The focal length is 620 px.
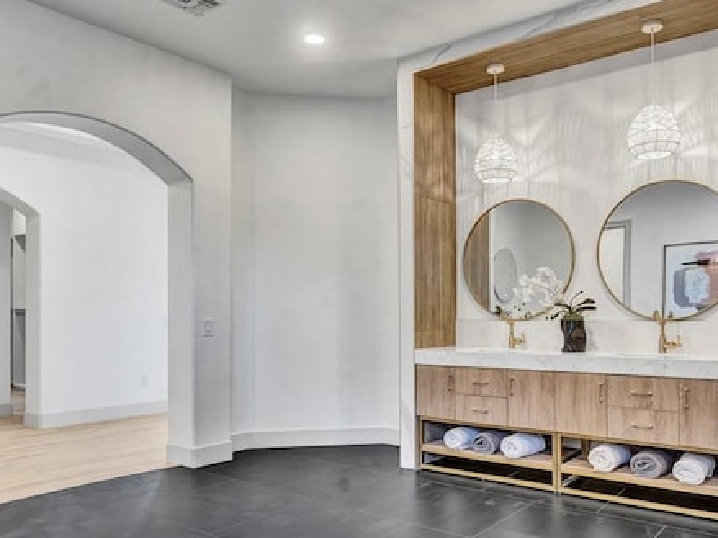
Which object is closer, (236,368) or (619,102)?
(619,102)

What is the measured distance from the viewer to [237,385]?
5.16 m

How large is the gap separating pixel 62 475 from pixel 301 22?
342 cm

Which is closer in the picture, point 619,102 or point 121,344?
point 619,102

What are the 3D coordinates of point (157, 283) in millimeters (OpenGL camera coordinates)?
(-2321, -180, -7478)

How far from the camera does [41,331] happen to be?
6.49 m

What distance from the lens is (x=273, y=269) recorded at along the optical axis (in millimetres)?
5354

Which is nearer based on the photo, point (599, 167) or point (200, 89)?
point (599, 167)

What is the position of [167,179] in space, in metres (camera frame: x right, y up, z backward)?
(-1.42, 0.67, -4.83)

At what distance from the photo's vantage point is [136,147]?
14.9 ft

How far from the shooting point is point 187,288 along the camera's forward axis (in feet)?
15.5

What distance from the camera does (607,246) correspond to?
394cm

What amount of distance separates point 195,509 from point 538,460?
6.66 feet

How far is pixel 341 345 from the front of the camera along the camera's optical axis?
531 cm

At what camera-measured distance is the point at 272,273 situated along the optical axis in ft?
17.6

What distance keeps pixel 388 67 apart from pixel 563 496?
3.26m

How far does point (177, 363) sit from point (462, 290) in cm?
220

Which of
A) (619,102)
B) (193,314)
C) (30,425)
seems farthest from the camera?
(30,425)

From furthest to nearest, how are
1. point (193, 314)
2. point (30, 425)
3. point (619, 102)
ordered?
point (30, 425), point (193, 314), point (619, 102)

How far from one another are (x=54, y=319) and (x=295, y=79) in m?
3.62

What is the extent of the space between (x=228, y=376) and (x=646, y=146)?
337 cm

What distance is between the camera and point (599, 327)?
3.95 meters

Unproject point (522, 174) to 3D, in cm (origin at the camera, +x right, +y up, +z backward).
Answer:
(117, 68, -440)
